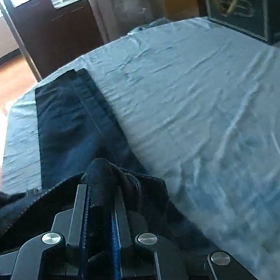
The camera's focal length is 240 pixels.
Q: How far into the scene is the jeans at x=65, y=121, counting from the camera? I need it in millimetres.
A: Measured from the camera, the jeans at x=65, y=121 is 513 mm away.
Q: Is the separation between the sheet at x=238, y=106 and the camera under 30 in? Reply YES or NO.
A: YES
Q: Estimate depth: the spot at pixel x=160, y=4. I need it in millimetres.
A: From where the picture was taken, the spot at pixel x=160, y=4 is about 1433 mm away.
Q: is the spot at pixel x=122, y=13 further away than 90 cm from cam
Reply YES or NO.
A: YES
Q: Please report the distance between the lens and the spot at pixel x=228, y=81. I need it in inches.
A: The range from the camera to the spot at pixel x=228, y=81 is 19.5 in.
